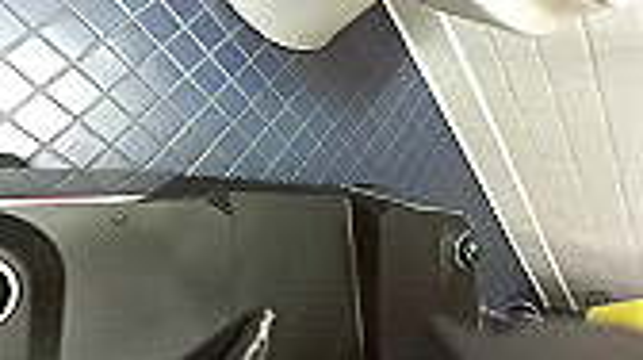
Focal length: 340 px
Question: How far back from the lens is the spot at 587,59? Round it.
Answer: ~66 centimetres

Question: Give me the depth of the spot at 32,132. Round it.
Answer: ~43 centimetres

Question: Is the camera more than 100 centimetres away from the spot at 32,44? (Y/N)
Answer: N

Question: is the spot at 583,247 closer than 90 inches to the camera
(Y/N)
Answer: Y

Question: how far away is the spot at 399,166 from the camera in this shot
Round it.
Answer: ~86 centimetres

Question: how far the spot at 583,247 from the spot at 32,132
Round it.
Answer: ~139 centimetres

